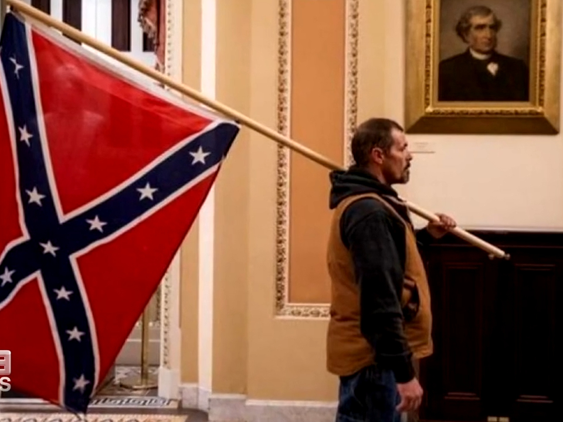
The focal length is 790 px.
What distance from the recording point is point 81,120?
2416 mm

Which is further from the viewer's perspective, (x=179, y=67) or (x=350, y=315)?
(x=179, y=67)

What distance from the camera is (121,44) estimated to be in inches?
232

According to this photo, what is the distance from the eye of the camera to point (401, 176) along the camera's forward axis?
231cm

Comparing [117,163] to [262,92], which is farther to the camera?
[262,92]

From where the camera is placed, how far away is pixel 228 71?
457 cm

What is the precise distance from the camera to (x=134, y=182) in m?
2.42

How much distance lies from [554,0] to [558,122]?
2.21 feet

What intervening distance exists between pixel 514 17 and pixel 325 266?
1.74m

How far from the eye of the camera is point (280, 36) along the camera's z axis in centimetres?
441

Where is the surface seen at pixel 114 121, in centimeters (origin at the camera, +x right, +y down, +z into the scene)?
(-51, -27, 243)

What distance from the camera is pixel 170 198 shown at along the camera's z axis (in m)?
2.45

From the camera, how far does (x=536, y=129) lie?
445 cm

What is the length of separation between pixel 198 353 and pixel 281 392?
63 cm

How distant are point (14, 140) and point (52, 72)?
235mm

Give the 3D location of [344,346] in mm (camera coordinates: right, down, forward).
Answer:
(178, 384, 2251)

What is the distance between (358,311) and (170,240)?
62cm

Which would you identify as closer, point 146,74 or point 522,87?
point 146,74

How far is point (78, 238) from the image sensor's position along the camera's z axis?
2394 millimetres

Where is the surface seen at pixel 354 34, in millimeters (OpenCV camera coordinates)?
(403, -974, 4393)

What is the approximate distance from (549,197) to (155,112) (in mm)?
2785
